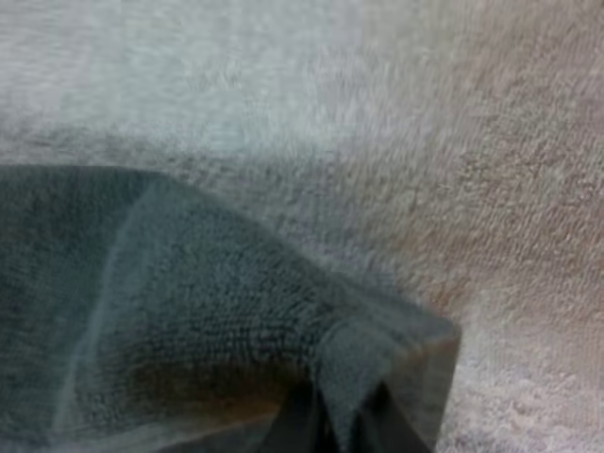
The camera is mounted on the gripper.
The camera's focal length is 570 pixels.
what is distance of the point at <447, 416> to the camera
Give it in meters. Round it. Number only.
0.29
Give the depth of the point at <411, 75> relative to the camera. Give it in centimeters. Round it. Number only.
27
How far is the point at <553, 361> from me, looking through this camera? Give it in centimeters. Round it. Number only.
28
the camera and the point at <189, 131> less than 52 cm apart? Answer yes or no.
Yes
